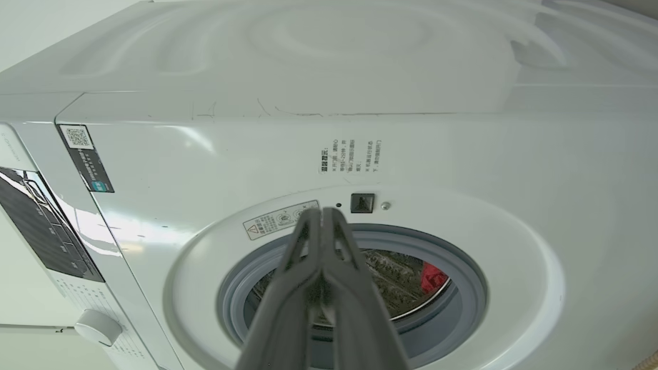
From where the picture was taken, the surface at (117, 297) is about 40.5 cm away.
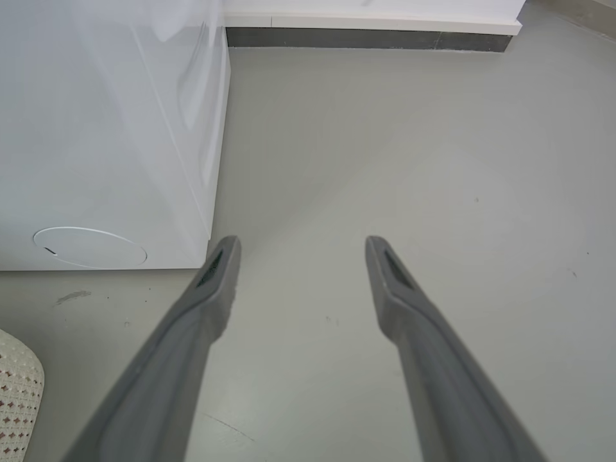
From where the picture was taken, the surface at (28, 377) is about 31.3 cm away.
